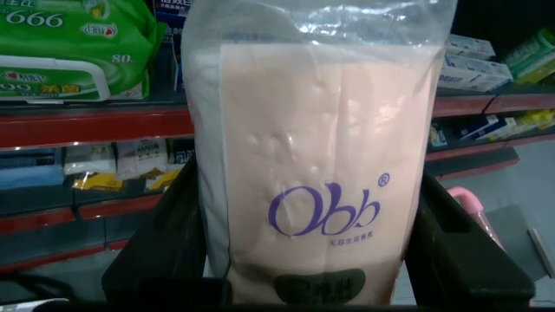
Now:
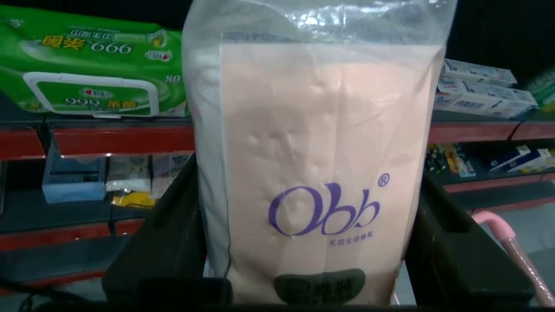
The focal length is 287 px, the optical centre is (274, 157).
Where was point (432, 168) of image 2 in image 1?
hidden
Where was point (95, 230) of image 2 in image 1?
[62, 215]
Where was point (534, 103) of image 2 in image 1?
[510, 77]
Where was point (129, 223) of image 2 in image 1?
[95, 206]
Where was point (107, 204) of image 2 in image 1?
[68, 188]
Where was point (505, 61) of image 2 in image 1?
[485, 31]
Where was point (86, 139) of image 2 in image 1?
[22, 129]
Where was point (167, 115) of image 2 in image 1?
[121, 98]
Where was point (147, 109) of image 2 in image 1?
[95, 93]
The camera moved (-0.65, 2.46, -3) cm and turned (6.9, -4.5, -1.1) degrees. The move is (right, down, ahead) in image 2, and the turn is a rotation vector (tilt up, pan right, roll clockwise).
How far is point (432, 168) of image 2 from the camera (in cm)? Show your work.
Match in image 1: hidden, so can't triangulate
Depth by eye ≈ 101.0 cm
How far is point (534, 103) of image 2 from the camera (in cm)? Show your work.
Match in image 1: (510, 77)
Lens distortion: small
Without the rotation = (510, 77) rotated by (-6.9, 4.5, 1.1) degrees = (545, 114)
Shift in x = 545 - 534 = 11 px
Pixels from centre = 545 - 274 = 271 px
Depth = (focal length · move right - pixels from centre · move ahead) / shift = (287 · (-0.65) - 271 · (-3)) / 11 = (-186.55 - (-813)) / 11 = 626.45 / 11 = 57.0 cm
